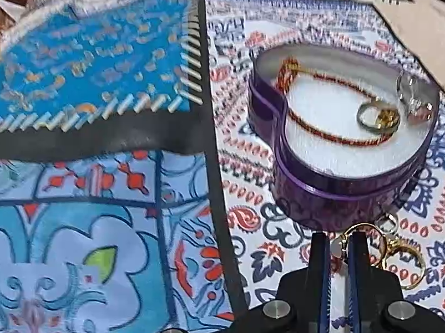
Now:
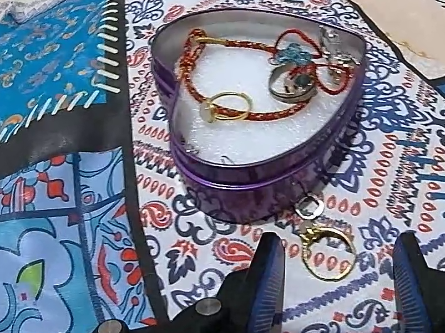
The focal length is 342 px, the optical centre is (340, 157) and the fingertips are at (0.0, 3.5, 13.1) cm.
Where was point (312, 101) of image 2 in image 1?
[393, 136]
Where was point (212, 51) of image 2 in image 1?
[302, 80]
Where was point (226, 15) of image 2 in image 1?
[308, 50]
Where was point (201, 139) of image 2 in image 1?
[304, 153]
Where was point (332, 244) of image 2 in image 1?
[404, 258]
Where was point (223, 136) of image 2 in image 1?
[321, 154]
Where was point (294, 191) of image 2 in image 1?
[373, 211]
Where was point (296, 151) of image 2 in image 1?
[383, 176]
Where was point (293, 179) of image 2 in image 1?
[375, 200]
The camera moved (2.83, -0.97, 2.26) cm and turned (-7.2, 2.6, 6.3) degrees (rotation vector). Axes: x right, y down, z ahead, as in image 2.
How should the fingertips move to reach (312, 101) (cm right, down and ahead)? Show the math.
Same point in image 1: (393, 136)
Lens distortion: small
Without the rotation = (393, 136) rotated by (7.2, -2.6, -6.3) degrees = (373, 88)
Disparity in x = 373 - 312 = 61 px
Pixels from centre = 373 - 340 = 33 px
Depth = (focal length × move right - pixels from centre × move ahead) / disparity = (342 × 2.83 - 33 × 2.26) / 61 = (967.86 - 74.58) / 61 = 893.28 / 61 = 14.6 cm
Right of the camera = (x - centre x) × depth / focal length = (312 - 340) × 14.6 / 342 = -1.2 cm
Down from the camera = (y - centre y) × depth / focal length = (101 - 157) × 14.6 / 342 = -2.4 cm
Offset = (right, down, depth) - fingertips = (-1.2, -2.4, 14.6) - (0.0, 3.5, 13.1) = (-1.2, -5.9, 1.5) cm
Between the fingers? no
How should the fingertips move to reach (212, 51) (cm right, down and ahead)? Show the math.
Same point in image 1: (302, 80)
Lens distortion: too large to triangulate
Depth ≈ 15.3 cm
Right of the camera ≈ -6.3 cm
Down from the camera ≈ -5.2 cm
Offset = (right, down, depth) - fingertips = (-6.3, -5.2, 15.3) - (0.0, 3.5, 13.1) = (-6.3, -8.7, 2.2) cm
Between the fingers? no
